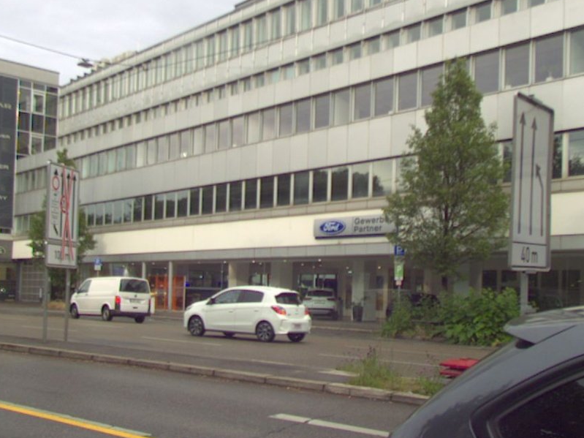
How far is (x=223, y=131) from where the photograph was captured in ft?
141

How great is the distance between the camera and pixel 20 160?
201ft

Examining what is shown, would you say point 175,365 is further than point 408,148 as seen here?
No

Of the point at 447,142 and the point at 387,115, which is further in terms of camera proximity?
the point at 387,115

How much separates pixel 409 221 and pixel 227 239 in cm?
1540

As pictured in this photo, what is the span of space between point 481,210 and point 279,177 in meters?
13.9

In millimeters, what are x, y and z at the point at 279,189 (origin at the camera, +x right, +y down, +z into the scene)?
(-719, -1543, 39759)

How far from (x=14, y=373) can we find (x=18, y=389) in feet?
5.55

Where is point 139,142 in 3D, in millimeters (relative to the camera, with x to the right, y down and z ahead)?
(-9809, -4775, 46537)

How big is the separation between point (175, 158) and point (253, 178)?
510 inches

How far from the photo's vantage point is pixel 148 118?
5445cm

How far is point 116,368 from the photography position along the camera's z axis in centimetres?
1173

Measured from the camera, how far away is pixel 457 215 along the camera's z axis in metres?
25.0

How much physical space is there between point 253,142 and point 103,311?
43.8 ft

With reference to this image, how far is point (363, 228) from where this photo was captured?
32.2 metres

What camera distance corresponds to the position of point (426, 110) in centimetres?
3083

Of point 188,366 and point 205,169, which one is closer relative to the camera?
point 188,366

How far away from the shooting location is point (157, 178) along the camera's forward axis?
44824mm

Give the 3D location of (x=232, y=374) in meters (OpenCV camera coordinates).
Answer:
(-0.86, 2.18, 10.42)

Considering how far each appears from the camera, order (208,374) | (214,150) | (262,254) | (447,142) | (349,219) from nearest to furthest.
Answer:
(208,374) < (447,142) < (349,219) < (262,254) < (214,150)

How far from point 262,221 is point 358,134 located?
7227 millimetres

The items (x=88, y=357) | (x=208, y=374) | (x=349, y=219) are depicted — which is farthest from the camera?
(x=349, y=219)

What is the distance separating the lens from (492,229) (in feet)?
82.8
